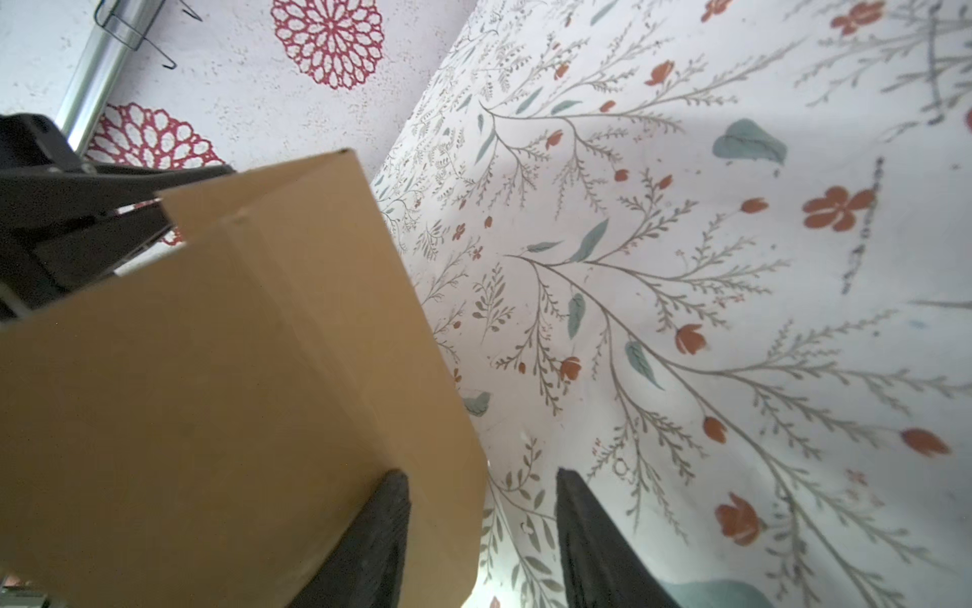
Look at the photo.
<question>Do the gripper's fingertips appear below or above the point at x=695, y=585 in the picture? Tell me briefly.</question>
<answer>The gripper's fingertips appear above the point at x=695, y=585 in the picture.</answer>
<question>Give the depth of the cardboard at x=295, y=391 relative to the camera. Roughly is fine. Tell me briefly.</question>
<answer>Approximately 73 mm.</answer>
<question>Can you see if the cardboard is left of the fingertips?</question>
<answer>Yes.</answer>
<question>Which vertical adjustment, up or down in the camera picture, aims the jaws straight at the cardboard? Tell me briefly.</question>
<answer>Up, in its own frame.</answer>
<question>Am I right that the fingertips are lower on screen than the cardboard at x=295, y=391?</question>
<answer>Yes.</answer>
